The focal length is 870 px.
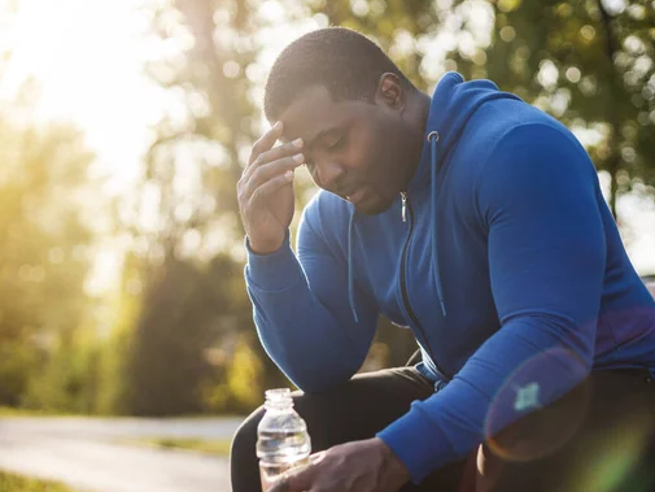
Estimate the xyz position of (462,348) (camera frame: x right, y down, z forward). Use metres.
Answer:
(0.39, 0.29, 2.48)

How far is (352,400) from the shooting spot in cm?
279

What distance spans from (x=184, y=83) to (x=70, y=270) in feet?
51.9

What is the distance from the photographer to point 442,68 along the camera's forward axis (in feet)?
37.3

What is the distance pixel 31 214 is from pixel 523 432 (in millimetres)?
25554

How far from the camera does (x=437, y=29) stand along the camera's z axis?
1148 cm

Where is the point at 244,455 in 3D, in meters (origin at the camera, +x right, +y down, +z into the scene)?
(-0.25, 0.63, 2.63)

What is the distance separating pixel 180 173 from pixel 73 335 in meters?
9.49

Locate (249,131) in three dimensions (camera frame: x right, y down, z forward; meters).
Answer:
(-1.38, -2.03, 15.43)

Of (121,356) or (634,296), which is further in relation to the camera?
(121,356)

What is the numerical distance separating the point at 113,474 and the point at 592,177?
640 cm

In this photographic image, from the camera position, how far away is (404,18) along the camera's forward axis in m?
11.3

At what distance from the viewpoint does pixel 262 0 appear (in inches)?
584

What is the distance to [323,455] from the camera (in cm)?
189

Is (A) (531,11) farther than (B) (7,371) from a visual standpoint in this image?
No

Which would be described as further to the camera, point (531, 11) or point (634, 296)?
point (531, 11)

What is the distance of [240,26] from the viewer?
15.2 metres

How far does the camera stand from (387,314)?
2826 mm

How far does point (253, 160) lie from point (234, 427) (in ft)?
35.0

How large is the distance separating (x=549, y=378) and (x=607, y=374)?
277mm

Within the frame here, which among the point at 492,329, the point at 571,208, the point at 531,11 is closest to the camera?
the point at 571,208

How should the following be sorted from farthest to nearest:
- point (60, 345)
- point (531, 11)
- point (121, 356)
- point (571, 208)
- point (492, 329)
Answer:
point (60, 345) > point (121, 356) > point (531, 11) > point (492, 329) > point (571, 208)

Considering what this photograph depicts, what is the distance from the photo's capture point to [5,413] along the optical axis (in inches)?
619
